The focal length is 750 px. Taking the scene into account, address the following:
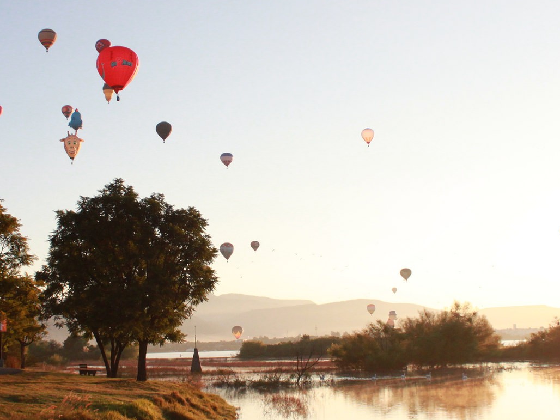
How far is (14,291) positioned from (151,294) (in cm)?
1957

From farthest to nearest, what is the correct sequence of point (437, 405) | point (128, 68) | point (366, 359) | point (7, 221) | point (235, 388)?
point (366, 359), point (235, 388), point (437, 405), point (128, 68), point (7, 221)

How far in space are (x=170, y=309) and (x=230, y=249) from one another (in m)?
21.8

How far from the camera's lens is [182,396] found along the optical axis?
40007 mm

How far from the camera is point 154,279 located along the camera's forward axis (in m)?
45.7

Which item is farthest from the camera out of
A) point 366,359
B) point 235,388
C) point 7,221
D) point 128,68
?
point 366,359

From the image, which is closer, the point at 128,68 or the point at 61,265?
the point at 128,68

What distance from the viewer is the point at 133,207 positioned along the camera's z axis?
48.4 meters

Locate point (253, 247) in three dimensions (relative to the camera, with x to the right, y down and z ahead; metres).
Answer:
(-2.69, 3.67, 74.88)

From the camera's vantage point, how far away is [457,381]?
65235 mm

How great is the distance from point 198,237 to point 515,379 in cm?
3226

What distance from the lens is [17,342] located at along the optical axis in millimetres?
60904

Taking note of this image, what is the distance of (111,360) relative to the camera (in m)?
51.4

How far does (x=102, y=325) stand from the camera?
4450cm

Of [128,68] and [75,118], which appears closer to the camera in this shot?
[128,68]

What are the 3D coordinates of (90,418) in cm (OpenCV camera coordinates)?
(-701, 766, 2750)

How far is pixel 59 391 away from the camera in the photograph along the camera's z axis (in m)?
33.6

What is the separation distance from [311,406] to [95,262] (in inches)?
637

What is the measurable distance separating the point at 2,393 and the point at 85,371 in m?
20.1

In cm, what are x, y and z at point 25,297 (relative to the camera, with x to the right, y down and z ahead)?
(-892, 305, 2598)

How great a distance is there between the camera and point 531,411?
41.1 meters

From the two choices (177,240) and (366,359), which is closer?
(177,240)

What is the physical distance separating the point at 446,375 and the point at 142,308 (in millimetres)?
38872
